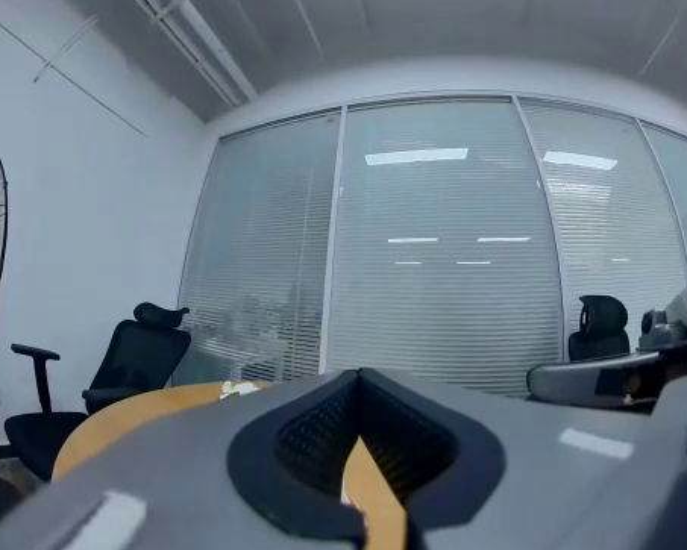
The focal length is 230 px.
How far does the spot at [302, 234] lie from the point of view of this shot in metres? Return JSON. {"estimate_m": 1.21}
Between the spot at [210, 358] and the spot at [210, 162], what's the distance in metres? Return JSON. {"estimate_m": 1.45}
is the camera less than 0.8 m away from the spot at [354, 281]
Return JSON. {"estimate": false}
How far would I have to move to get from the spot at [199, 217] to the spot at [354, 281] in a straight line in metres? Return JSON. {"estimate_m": 1.25}
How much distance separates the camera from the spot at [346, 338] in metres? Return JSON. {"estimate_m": 1.05}
